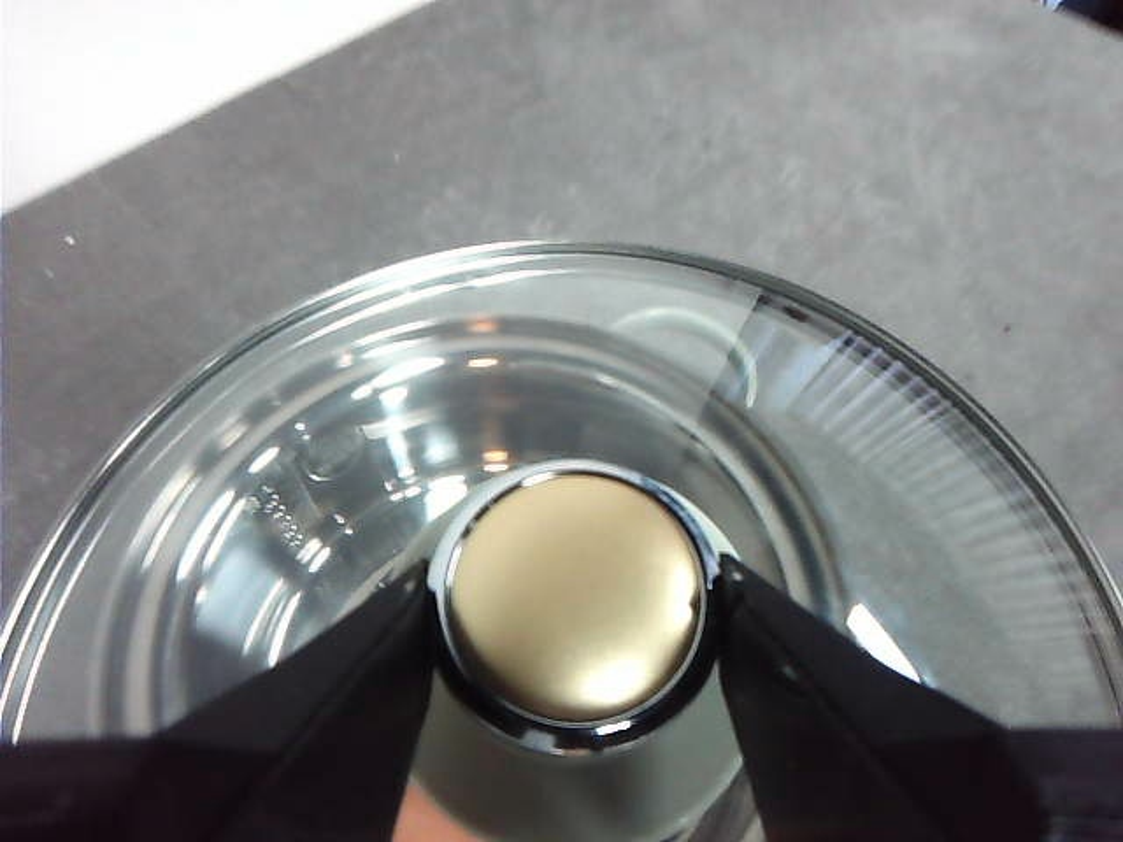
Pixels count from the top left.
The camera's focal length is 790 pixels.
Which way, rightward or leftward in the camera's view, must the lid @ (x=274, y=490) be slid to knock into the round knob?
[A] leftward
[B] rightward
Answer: B
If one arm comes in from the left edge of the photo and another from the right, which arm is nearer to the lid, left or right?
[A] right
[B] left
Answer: B
